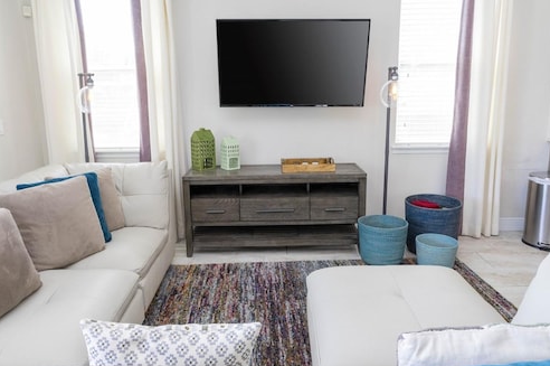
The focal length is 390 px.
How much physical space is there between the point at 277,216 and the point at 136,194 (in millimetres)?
1110

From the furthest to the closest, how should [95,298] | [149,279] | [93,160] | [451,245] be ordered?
[93,160] > [451,245] > [149,279] > [95,298]

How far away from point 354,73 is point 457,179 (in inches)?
52.0

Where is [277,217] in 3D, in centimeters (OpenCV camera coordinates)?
(2, 28, 316)

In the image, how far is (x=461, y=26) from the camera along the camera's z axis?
3.21 metres

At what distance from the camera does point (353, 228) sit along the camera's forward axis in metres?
3.33

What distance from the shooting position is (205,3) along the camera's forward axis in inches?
127

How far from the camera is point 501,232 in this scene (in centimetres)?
365

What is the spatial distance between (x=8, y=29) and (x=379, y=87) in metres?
3.14

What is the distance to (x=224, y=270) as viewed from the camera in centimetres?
297

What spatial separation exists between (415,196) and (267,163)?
1.33 metres

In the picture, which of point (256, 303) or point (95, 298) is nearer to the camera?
point (95, 298)

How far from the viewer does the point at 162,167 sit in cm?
276

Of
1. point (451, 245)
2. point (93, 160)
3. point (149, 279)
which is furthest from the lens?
point (93, 160)

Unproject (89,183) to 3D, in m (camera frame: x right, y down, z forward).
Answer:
(-1.12, 0.00, 2.32)

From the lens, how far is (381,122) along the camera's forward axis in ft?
11.4

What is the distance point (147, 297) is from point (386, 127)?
239cm

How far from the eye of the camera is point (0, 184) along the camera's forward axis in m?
2.08

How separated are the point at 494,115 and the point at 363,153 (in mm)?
1136

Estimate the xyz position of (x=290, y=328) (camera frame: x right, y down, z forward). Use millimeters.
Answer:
(85, 824, 2241)

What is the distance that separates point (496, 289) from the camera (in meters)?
2.67

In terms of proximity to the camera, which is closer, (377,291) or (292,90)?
(377,291)
